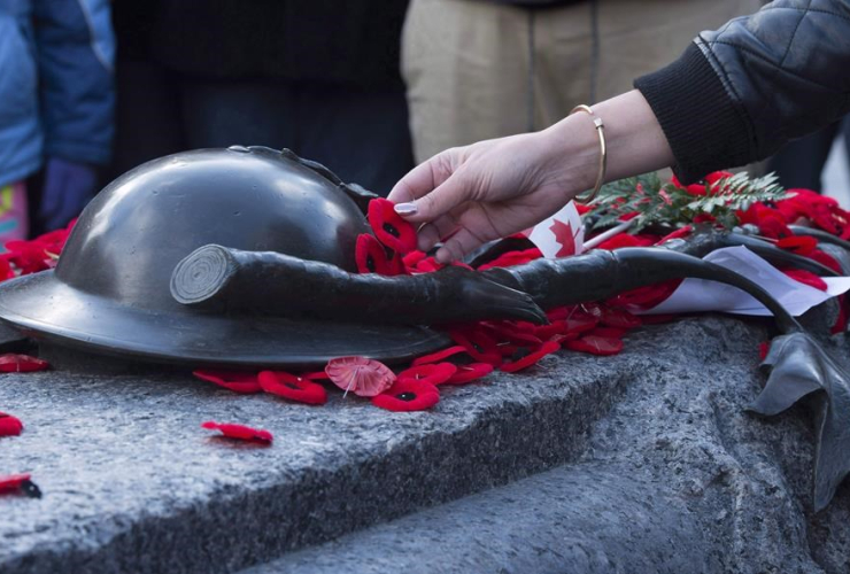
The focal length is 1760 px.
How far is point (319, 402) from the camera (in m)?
1.092
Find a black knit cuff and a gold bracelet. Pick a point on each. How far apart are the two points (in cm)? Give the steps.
Black knit cuff: pixel (696, 116), depth ~ 125.4 cm
Gold bracelet: pixel (601, 152), depth ~ 126.5 cm
Difference across the image ~ 7.1 cm
Depth difference = 126.5 - 125.4 = 1.1 cm
Total distance = sqrt(difference across the image**2 + depth difference**2) = sqrt(7.1**2 + 1.1**2) = 7.2 cm
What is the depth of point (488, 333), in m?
1.225
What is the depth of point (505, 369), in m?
1.182
